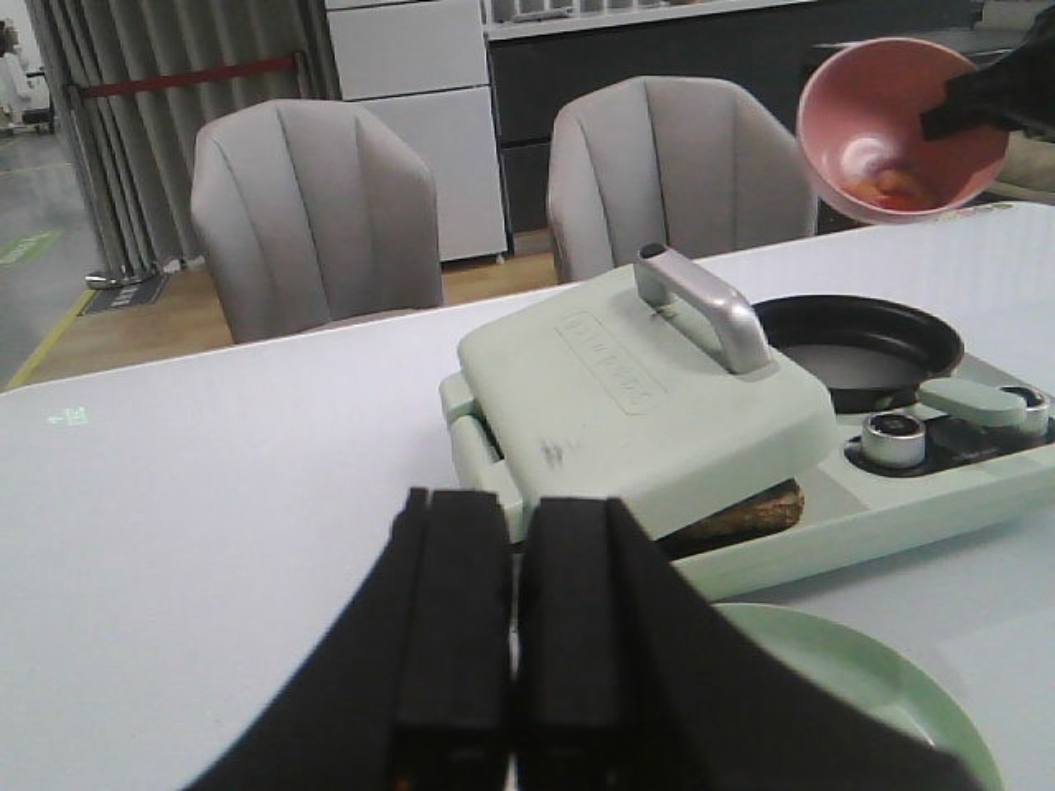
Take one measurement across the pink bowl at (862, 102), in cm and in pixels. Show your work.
Actual span ≈ 12.1 cm
Edge pixels: (868, 42), (929, 215)
Span in the image = √((929 - 868)² + (215 - 42)²) = 183 px
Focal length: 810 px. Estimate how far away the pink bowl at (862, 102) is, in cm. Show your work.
Depth = focal length × actual span / span in the image = 810 × 12.1 / 183 = 53.6 cm
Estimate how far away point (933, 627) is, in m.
0.43
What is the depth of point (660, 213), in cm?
147.2
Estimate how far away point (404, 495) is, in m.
0.59
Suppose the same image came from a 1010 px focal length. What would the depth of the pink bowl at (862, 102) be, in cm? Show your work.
Depth = focal length × actual span / span in the image = 1010 × 12.1 / 183 = 66.8 cm
